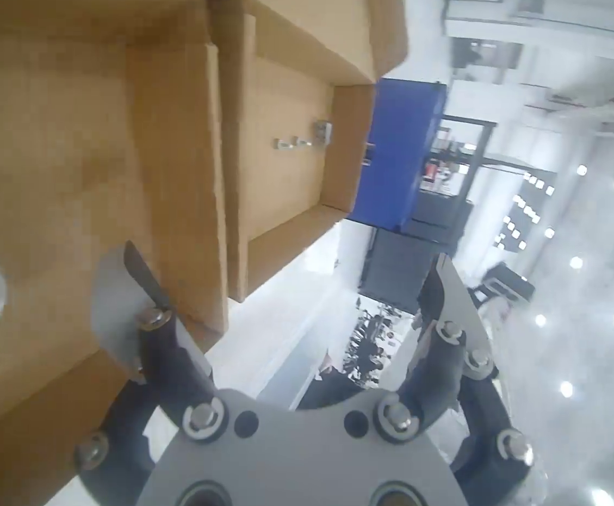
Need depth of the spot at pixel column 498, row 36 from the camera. From the viewpoint of this photo, the spot at pixel column 498, row 36 is 455.2 centimeters away.
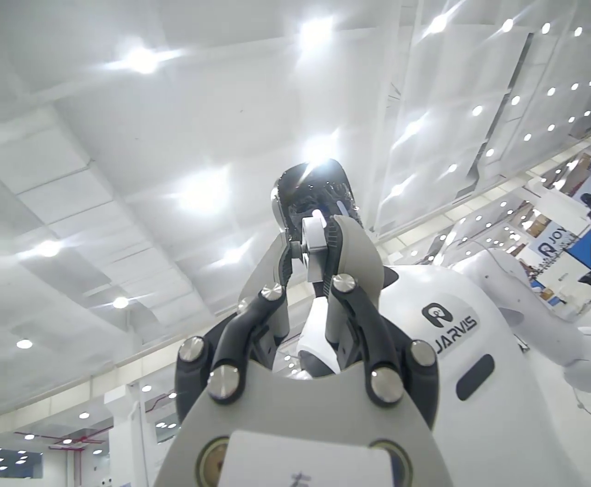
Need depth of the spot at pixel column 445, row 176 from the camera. From the viewpoint of this photo, the spot at pixel column 445, row 176 is 456.8 centimeters away.
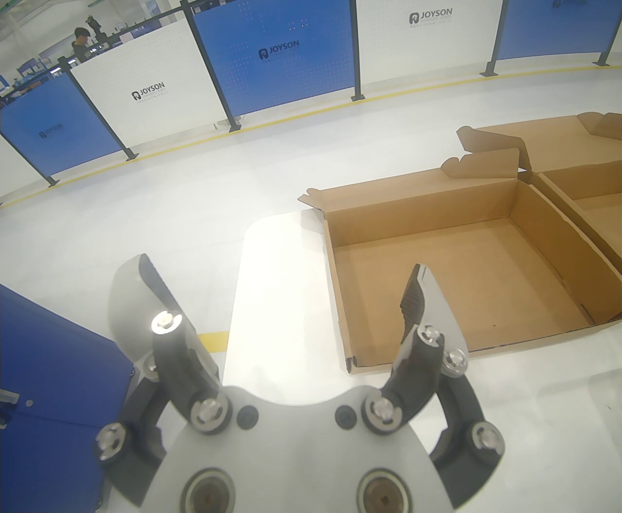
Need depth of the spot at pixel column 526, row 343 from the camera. From the viewpoint of this photo, the spot at pixel column 526, row 343 is 24.3 centimeters away.
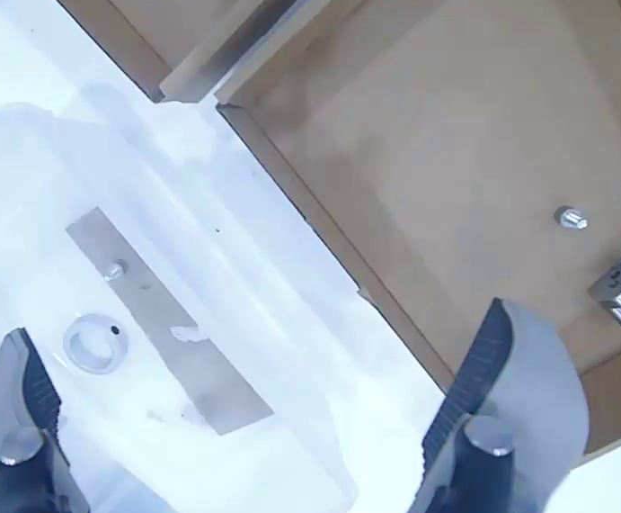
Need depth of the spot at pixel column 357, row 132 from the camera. From the viewpoint of this photo, the spot at pixel column 357, row 132 is 28.2 centimeters away.
